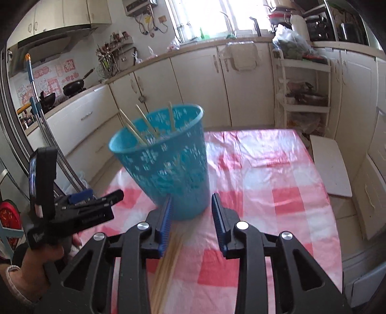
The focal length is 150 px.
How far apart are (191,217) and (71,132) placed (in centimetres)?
116.9

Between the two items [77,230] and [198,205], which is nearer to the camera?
[77,230]

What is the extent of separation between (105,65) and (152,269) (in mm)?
2104

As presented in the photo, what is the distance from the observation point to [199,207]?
0.233 meters

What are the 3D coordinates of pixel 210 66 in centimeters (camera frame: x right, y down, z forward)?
(12.6, -68.6, 90.4)

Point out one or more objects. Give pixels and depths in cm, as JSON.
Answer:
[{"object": "white rack", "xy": [304, 97], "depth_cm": 63.8}]

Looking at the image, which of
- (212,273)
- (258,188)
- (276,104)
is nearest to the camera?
(212,273)

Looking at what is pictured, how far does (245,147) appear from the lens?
35.4 cm

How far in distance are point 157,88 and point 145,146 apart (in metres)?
1.177

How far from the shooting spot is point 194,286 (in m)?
0.147

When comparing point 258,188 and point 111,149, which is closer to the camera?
point 111,149

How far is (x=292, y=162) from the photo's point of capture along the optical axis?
271mm

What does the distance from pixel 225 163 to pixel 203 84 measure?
0.903 m

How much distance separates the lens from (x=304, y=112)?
78.3 centimetres

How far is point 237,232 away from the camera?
7.5 centimetres

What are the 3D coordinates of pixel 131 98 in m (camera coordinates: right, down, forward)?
(-0.582, -0.594, 1.229)

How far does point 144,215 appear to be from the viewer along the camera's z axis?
0.267m

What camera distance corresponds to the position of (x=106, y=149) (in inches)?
49.68
